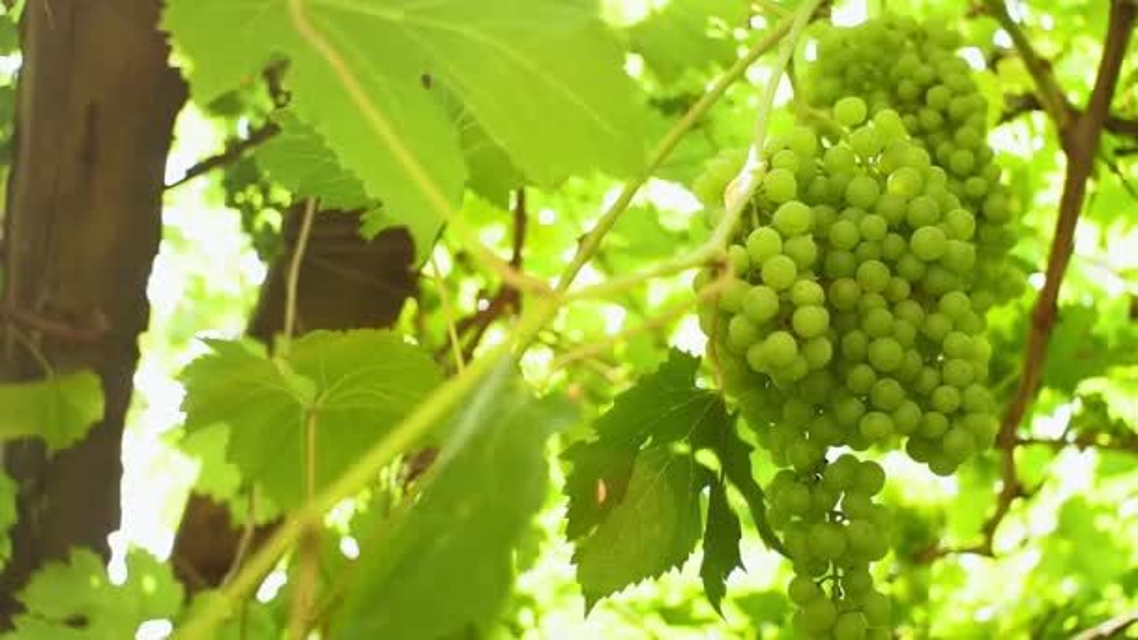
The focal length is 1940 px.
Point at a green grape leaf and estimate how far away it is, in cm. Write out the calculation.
Position in the image: (300, 388)
Edge pixels: (186, 425), (440, 375)
Apparent size = √((440 - 186)² + (425 - 375)²) = 259 px
Actual size ≈ 11.7 cm
Depth = focal length × actual size / apparent size = 1940 × 11.7 / 259 = 87.6 cm
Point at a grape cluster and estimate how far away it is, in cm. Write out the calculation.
Position in the image: (931, 122)
Edge pixels: (863, 25), (1024, 279)
Apparent size = √((1024 - 863)² + (279 - 25)²) = 301 px
Actual size ≈ 14.9 cm
Depth = focal length × actual size / apparent size = 1940 × 14.9 / 301 = 96.0 cm
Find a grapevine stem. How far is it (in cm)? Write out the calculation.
Position in the image: (663, 154)
Edge pixels: (558, 292), (783, 19)
Apparent size = √((783 - 558)² + (292 - 19)²) = 354 px
Actual size ≈ 14.6 cm
Depth = focal length × actual size / apparent size = 1940 × 14.6 / 354 = 80.0 cm
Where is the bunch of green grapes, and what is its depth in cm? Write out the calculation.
Position in the image: (854, 300)
Edge pixels: (839, 101), (876, 442)
Apparent size = √((876 - 839)² + (442 - 101)²) = 343 px
Actual size ≈ 14.0 cm
Depth = focal length × actual size / apparent size = 1940 × 14.0 / 343 = 79.2 cm
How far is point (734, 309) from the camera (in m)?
0.777
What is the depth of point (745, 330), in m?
0.767
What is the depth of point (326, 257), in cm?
134.2
